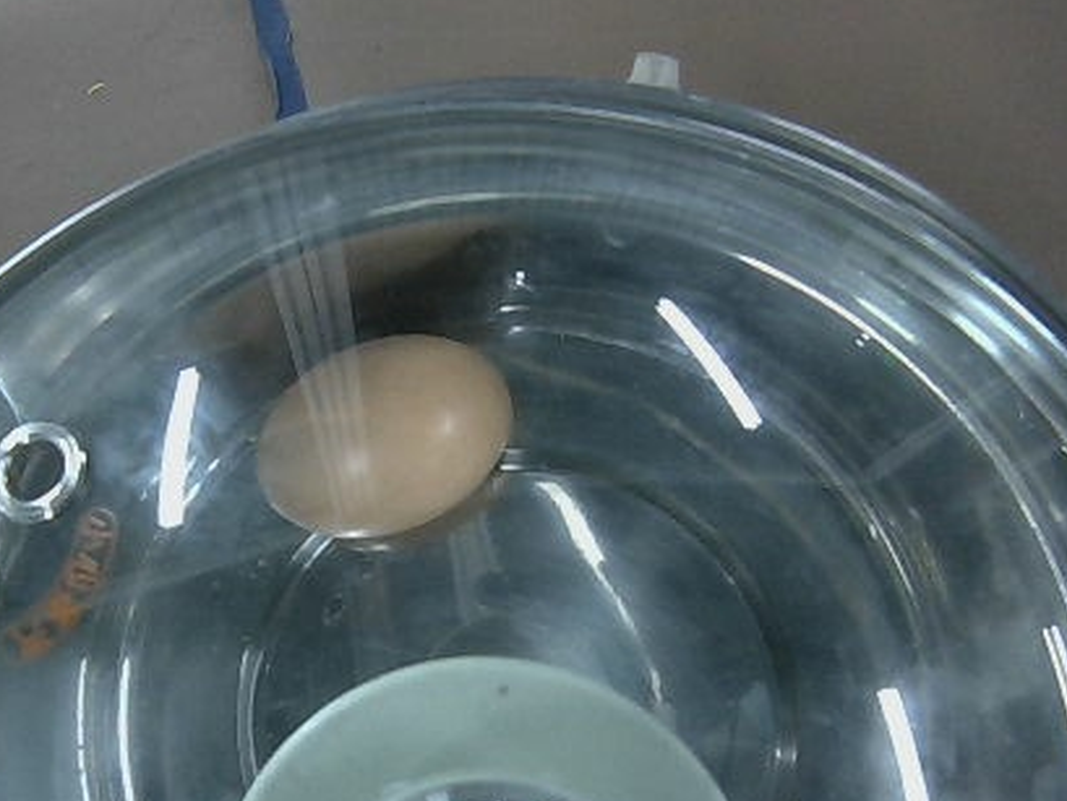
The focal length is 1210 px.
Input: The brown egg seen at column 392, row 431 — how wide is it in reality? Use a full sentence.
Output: Width-wise, the brown egg seen at column 392, row 431 comes in at 5.7 cm.
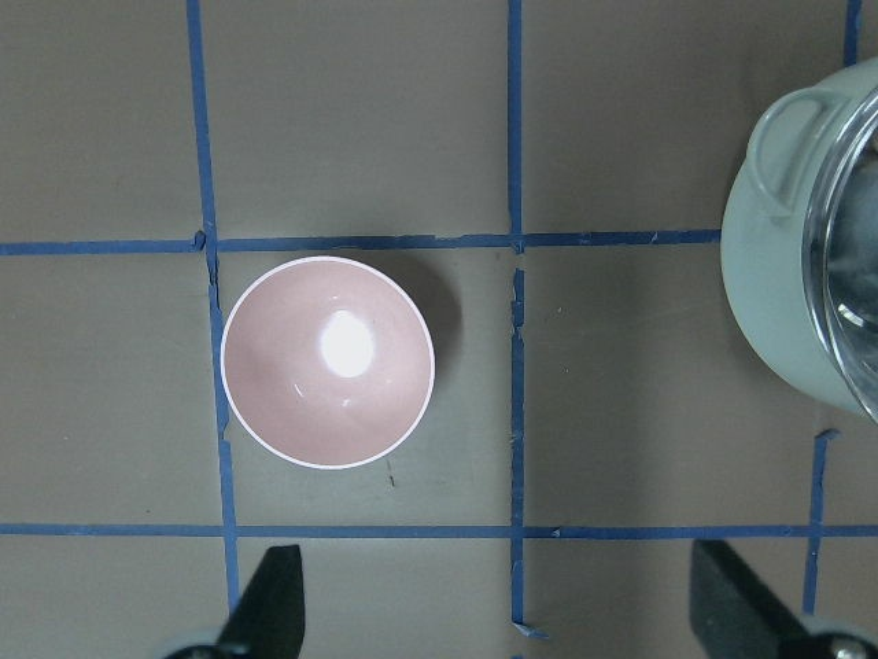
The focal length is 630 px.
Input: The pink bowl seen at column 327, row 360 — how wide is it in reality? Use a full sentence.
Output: Width-wise, the pink bowl seen at column 327, row 360 comes in at 14.8 cm.
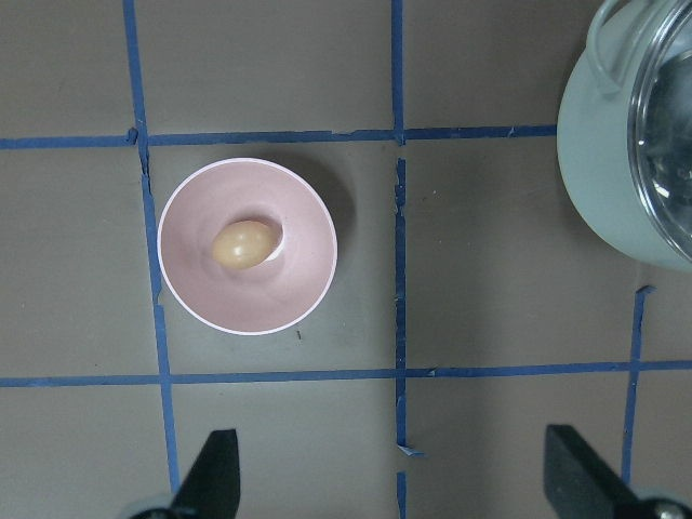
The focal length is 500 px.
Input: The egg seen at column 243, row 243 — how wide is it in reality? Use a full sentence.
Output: Width-wise, the egg seen at column 243, row 243 comes in at 5.7 cm.
